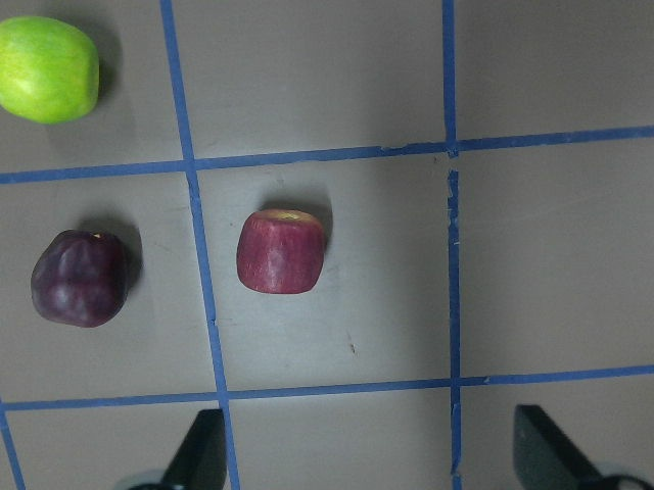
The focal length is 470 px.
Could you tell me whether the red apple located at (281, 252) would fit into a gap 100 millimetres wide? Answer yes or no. Yes.
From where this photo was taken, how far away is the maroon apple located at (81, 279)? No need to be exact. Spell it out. Four hundred one millimetres.
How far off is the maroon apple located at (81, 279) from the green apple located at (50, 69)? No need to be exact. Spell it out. One hundred sixty-seven millimetres.
